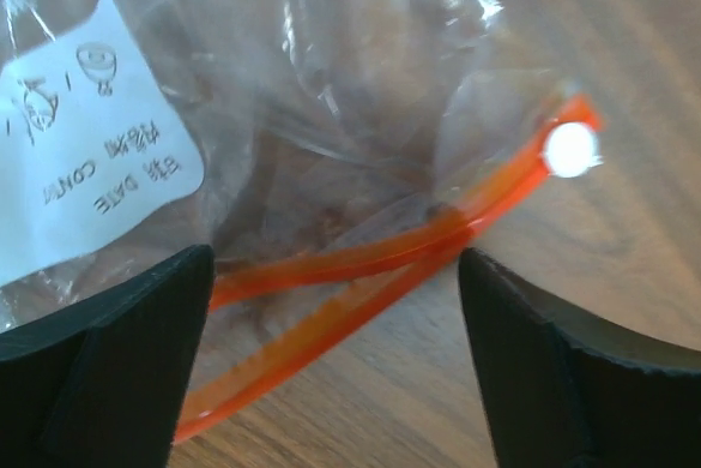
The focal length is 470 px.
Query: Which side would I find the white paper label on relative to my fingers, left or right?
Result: left
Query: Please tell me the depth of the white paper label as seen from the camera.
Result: around 0.142 metres
